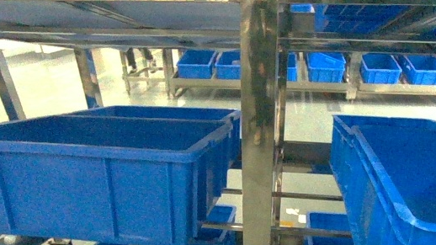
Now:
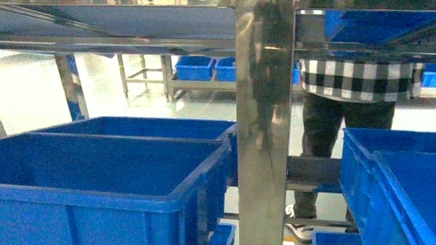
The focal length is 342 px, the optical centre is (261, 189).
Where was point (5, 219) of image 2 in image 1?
[55, 171]
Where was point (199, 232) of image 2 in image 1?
[207, 190]
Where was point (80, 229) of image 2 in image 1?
[115, 178]
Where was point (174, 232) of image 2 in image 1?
[189, 181]
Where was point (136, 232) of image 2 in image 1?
[160, 180]
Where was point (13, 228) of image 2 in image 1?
[61, 179]
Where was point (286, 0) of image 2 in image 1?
out of view
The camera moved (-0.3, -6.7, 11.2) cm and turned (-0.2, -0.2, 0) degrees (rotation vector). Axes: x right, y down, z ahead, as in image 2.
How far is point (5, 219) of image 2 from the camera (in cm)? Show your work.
Same point in image 1: (55, 171)
Lens distortion: small
With the camera's turn undone = (55, 171) rotated by (0.2, 0.2, 0) degrees = (57, 170)
Disparity in x = 57 - 5 = 52 px
Pixels from centre = 57 - 261 = -204 px
Depth = (focal length * move right - pixels from centre * move ahead) / disparity = (342 * (-0.3) - (-204) * 11.2) / 52 = (-102.6 - (-2284.8)) / 52 = 2182.2 / 52 = 42.0 cm
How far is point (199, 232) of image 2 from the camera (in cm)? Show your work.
Same point in image 1: (207, 190)
Lens distortion: small
With the camera's turn undone = (207, 190) rotated by (0.2, 0.2, 0) degrees = (208, 189)
Disparity in y = 189 - 232 = -43 px
Pixels from centre = 189 - 189 = 0 px
Depth = (focal length * move down - pixels from centre * move ahead) / disparity = (342 * (-6.7) - 0 * 11.2) / (-43) = (-2291.4 - 0) / (-43) = -2291.4 / (-43) = 53.3 cm
